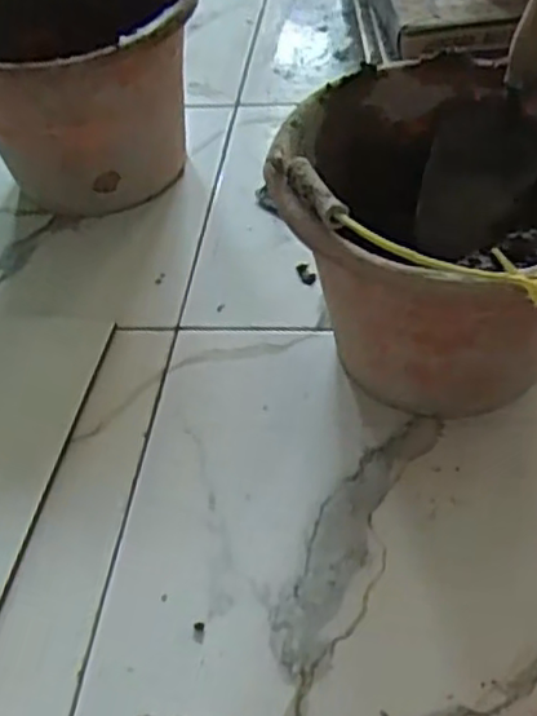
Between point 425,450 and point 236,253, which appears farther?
point 236,253

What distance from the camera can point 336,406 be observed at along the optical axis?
2.249 feet

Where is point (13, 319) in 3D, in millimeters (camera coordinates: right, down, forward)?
(-238, -36, 799)

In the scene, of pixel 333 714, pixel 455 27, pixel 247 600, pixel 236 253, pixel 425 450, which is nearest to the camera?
pixel 333 714

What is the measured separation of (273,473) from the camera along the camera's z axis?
64.9cm

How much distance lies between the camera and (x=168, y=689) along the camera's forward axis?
0.543 metres

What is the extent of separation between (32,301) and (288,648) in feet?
1.423

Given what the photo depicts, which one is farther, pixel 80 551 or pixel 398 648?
pixel 80 551

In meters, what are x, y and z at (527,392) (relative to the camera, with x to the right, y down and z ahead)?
(0.211, 0.028, 0.650)

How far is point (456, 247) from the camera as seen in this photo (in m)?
0.688

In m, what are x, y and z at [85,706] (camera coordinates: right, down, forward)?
(-0.117, 0.225, 0.543)

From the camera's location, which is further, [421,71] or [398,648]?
[421,71]

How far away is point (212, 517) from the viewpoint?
628 mm

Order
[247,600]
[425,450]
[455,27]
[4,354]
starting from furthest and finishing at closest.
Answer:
[455,27], [4,354], [425,450], [247,600]

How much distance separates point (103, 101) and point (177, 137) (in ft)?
0.445

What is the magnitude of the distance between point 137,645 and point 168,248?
433 millimetres

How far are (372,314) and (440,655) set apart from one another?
0.797ft

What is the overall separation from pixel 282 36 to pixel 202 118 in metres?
0.268

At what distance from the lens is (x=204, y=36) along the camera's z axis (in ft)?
3.938

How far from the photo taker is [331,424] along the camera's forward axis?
2.213ft

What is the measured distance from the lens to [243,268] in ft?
2.758

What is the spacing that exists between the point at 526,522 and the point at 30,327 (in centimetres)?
48.0

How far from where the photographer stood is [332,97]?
0.679 meters
